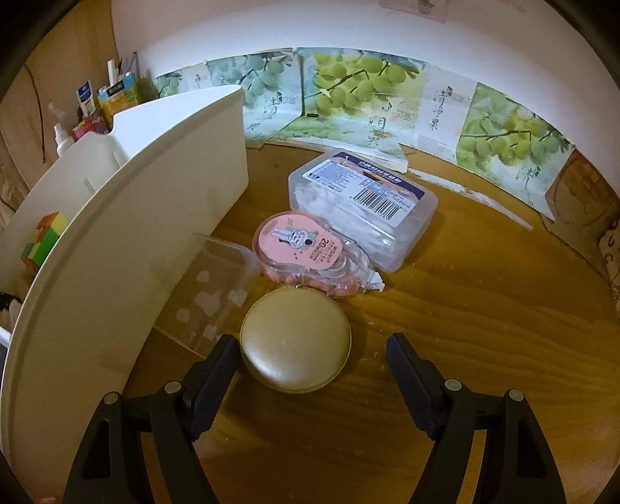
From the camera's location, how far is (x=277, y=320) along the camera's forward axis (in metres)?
0.11

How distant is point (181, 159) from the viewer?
9.9 centimetres

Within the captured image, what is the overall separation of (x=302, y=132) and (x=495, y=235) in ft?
0.75

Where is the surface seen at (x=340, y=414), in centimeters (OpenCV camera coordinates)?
(1.3, 6.9, 10.2)

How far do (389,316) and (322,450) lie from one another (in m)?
0.08

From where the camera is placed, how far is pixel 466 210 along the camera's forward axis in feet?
0.58

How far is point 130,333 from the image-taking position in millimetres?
100

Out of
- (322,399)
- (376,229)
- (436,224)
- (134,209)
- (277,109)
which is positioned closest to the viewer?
(134,209)

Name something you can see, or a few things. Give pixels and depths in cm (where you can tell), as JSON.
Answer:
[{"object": "clear lidded box", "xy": [360, 206]}, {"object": "pink correction-tape pack", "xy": [306, 248], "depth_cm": 13.3}, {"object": "round gold case", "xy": [295, 345], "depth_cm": 10.6}]

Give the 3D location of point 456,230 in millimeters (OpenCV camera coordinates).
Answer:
(113, -34, 164)

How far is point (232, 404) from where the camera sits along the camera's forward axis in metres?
0.10

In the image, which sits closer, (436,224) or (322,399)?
(322,399)

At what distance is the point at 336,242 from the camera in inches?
5.34

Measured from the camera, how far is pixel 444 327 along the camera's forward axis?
0.405 ft

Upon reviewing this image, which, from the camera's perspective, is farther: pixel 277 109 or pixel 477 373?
pixel 277 109

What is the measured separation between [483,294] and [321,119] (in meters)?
0.27

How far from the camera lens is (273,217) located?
0.14 metres

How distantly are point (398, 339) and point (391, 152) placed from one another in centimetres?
20.0
